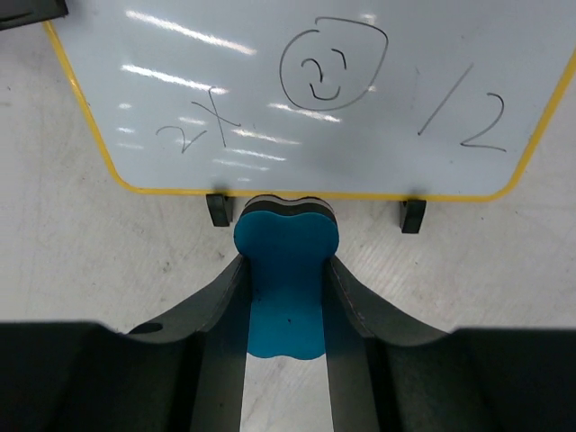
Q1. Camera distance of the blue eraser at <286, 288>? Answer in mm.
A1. 144mm

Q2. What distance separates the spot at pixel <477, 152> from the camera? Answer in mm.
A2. 242mm

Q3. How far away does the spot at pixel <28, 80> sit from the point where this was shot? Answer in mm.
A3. 307mm

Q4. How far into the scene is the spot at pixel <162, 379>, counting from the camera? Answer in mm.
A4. 53mm

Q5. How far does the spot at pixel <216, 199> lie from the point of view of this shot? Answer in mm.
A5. 266mm

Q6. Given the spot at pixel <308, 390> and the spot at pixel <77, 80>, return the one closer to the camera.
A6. the spot at pixel <77, 80>

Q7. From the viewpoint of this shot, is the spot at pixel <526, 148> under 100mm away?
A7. no

